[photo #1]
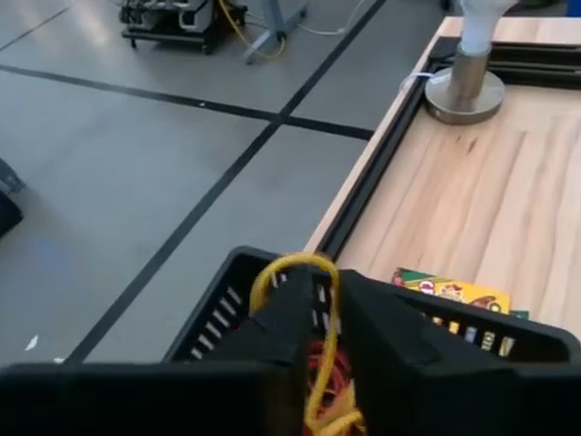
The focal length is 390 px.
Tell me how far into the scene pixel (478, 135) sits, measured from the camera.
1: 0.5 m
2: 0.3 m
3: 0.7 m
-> 1
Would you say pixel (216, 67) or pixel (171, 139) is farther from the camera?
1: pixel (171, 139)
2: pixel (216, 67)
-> 2
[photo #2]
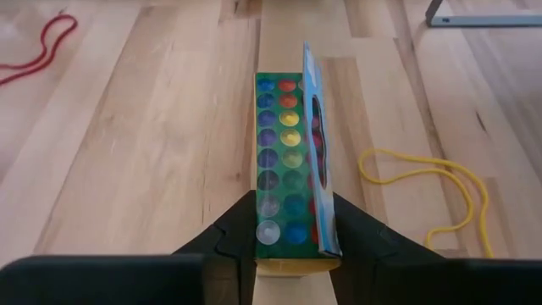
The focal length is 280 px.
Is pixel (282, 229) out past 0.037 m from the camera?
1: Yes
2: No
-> 1
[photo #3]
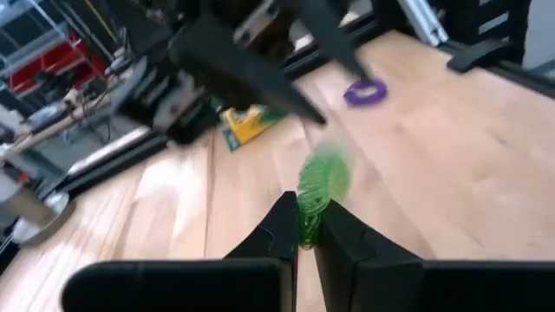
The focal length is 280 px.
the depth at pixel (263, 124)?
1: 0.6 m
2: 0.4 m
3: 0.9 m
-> 2
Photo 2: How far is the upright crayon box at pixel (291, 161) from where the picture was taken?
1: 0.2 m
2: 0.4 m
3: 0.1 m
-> 3
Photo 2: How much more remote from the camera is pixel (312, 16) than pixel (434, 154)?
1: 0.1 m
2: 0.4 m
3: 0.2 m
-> 1
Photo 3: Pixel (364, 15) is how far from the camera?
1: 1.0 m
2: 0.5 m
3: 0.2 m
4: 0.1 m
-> 2
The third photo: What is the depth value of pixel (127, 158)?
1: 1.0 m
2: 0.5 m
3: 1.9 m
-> 2
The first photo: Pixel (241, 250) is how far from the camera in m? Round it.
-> 0.2 m.
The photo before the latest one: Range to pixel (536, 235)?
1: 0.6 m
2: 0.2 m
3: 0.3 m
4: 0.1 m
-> 2
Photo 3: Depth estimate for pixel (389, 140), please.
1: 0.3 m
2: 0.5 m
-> 1
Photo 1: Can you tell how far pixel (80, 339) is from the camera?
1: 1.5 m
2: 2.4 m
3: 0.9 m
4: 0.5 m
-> 1
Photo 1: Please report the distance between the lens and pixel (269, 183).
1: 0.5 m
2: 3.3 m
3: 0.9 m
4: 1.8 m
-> 4
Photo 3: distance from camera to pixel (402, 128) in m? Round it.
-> 0.3 m.
